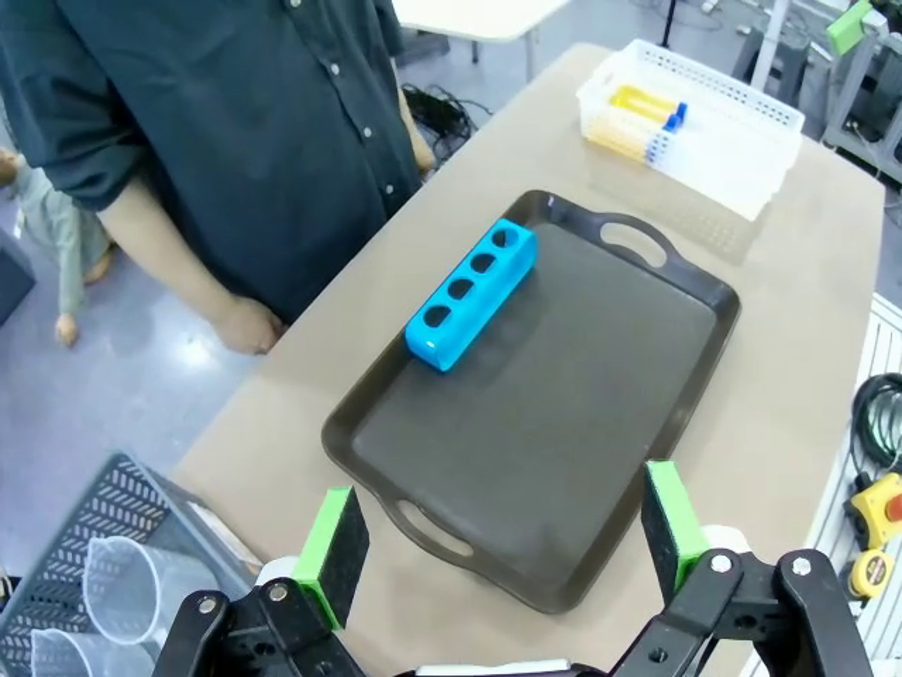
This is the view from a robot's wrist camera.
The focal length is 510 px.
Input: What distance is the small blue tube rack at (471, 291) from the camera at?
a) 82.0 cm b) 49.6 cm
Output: b
